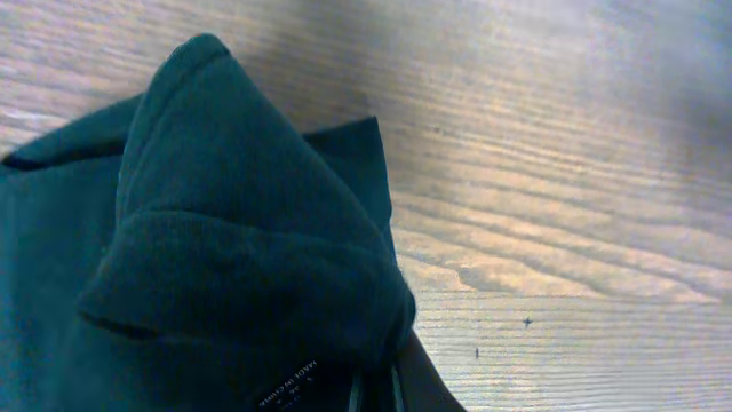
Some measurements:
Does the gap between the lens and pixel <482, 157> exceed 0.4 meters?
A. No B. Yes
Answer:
A
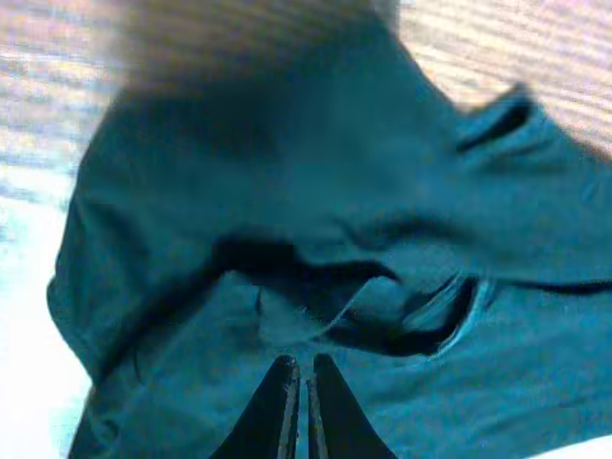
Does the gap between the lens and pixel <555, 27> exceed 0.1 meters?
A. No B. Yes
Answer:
B
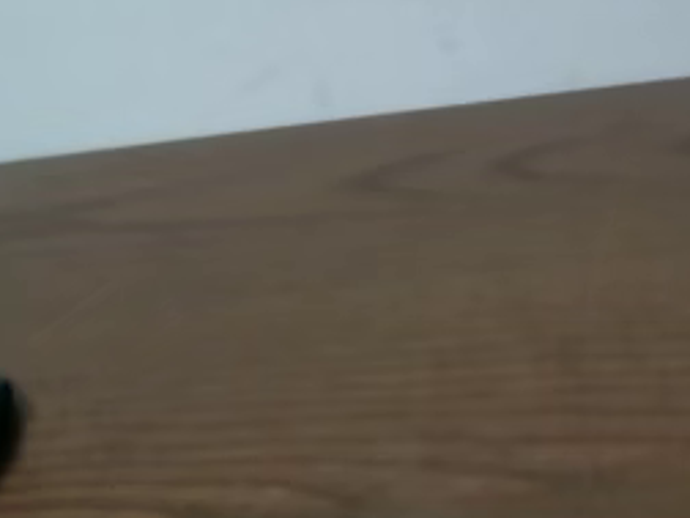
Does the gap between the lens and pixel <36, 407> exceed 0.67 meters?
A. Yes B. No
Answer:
B
